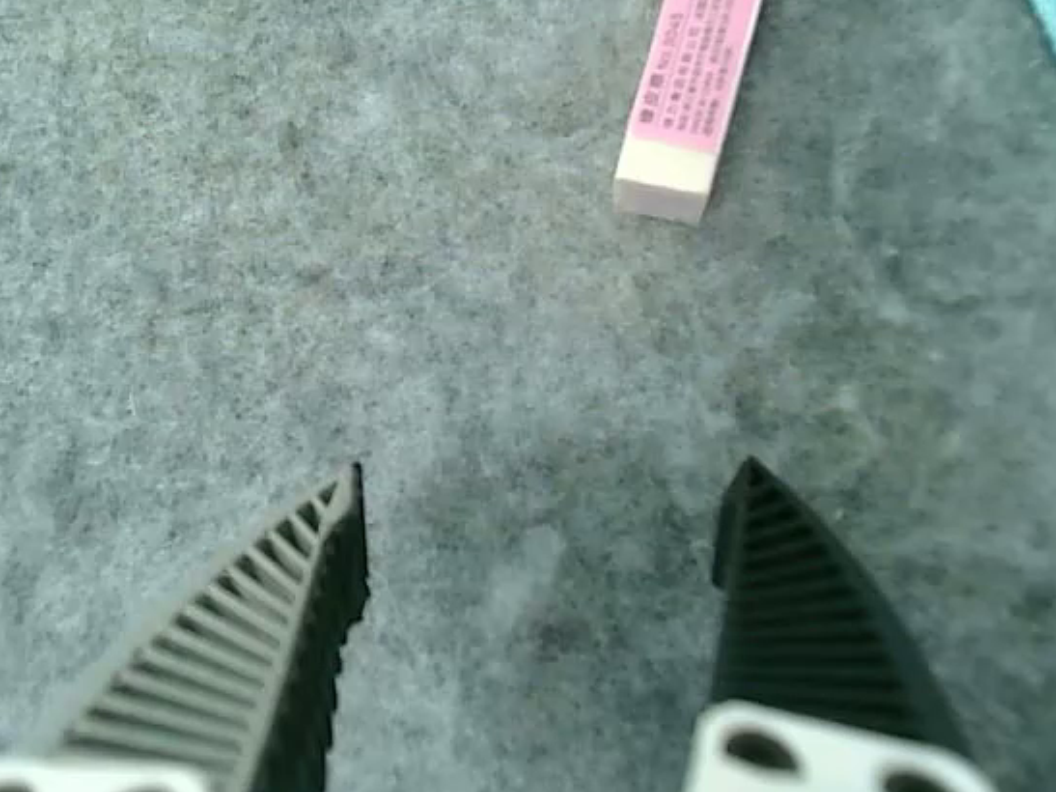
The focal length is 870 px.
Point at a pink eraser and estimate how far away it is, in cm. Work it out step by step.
Pixel: (703, 43)
Endpoints: (653, 36), (746, 62)
Apparent span = sqrt((746 - 653)^2 + (62 - 36)^2) = 97 px
True span ≈ 1.5 cm
Depth = focal length * true span / apparent span = 870 * 1.5 / 97 = 13.5 cm
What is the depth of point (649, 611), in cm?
13.5
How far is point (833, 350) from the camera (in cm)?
13.7
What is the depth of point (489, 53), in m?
0.16
